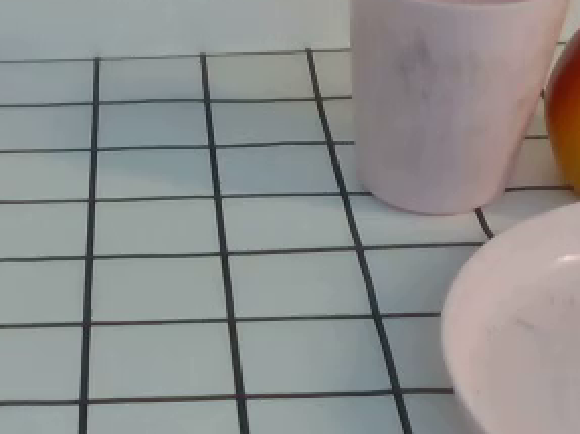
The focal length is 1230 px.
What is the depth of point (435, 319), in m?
0.41
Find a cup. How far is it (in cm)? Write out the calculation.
Pixel: (465, 116)
Edges: (352, 69), (546, 69)
Size in the image = 546 - 352 = 194 px
Real size ≈ 6.7 cm
Distance = focal length · real size / size in the image = 1230 · 6.7 / 194 = 42.5 cm
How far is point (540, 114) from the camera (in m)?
0.52
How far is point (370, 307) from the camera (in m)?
0.41
